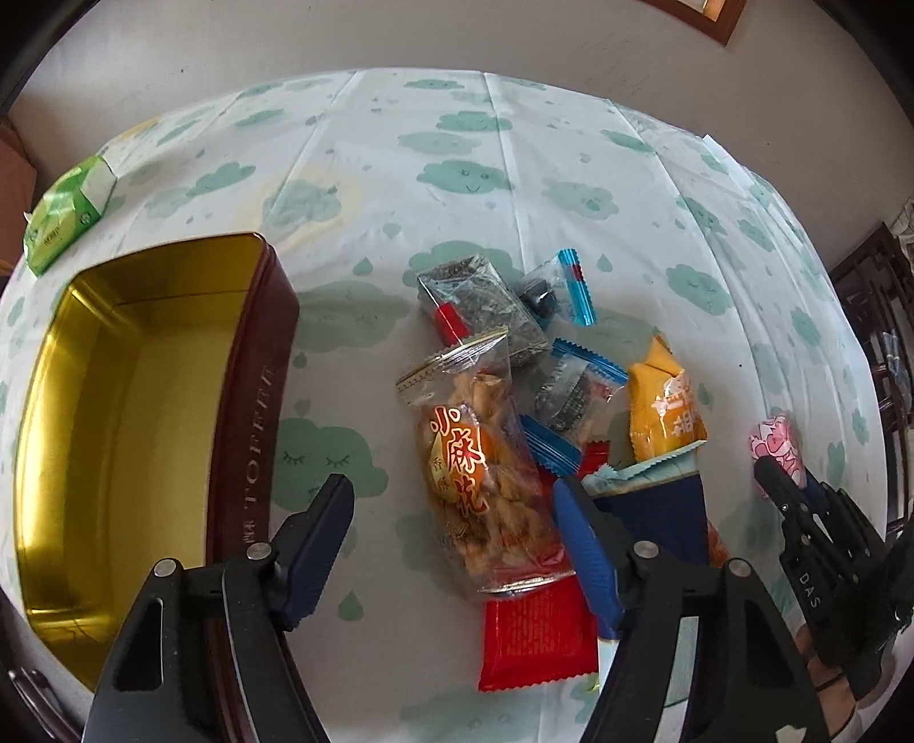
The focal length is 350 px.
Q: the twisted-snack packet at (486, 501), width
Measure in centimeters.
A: 4.0 centimetres
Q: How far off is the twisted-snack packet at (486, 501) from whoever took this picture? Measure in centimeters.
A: 11.4 centimetres
